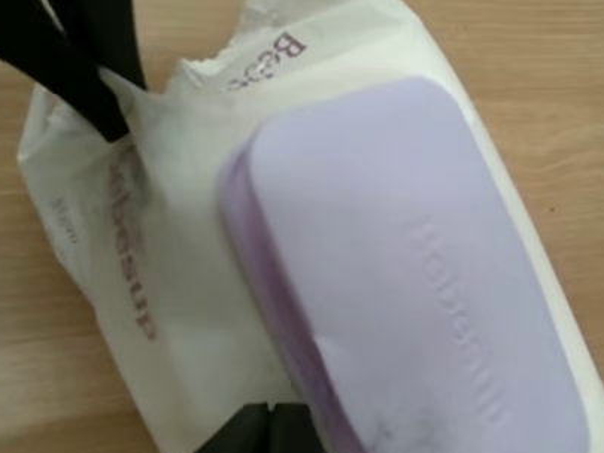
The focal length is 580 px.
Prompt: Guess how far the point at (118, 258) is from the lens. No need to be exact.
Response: Roughly 14 centimeters from the viewpoint.

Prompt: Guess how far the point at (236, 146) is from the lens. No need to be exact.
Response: Roughly 12 centimeters from the viewpoint.

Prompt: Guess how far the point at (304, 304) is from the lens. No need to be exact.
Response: Roughly 11 centimeters from the viewpoint.

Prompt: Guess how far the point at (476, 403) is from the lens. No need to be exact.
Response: Roughly 12 centimeters from the viewpoint.

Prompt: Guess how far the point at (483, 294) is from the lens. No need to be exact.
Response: Roughly 13 centimeters from the viewpoint.

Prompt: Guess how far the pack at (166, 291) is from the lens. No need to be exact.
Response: Roughly 13 centimeters from the viewpoint.

